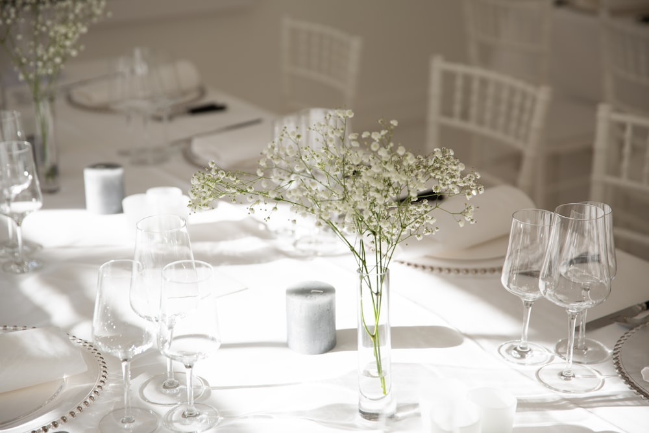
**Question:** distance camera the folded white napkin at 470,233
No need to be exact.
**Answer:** Depth: 178 cm.

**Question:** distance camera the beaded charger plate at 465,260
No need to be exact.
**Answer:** Depth: 179 cm.

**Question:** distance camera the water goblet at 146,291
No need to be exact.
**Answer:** Depth: 141 cm.

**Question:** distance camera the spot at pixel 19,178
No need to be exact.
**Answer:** Depth: 177 cm.

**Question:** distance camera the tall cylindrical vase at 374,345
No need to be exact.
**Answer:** Depth: 139 cm.

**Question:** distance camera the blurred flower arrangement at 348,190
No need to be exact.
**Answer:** Depth: 132 cm.

